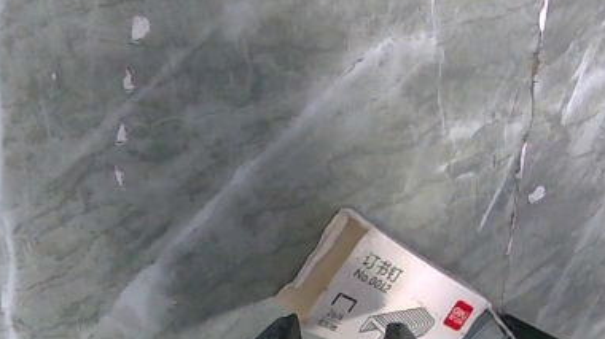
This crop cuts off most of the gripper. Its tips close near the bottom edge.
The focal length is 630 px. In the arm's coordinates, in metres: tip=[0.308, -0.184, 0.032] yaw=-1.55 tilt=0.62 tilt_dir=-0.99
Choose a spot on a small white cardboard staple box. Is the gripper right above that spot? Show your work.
Small white cardboard staple box: pixel (362, 282)
Spot straight below the gripper: (303, 290)
Gap right in the picture ≈ 0.015 m
Gap up in the picture ≈ 0.000 m
Picture right, in the arm's axes = (cos(yaw), sin(yaw)) = (cos(-1.55), sin(-1.55)) = (0.021, -1.000)
Picture up, in the arm's axes = (-sin(yaw), cos(yaw)) = (1.000, 0.021)
Move = gap right × picture right + gap up × picture up = 0.015 × (0.021, -1.000) + 0.000 × (1.000, 0.021) = (0.000, -0.015) m
Goal = tip + move = (0.308, -0.184) + (0.000, -0.015) = (0.308, -0.199) m
Length of the move = √(0.000² + (-0.015)²) = 0.015 m
Lined up (within 0.02 m)? 0.015 < 0.02, so yes
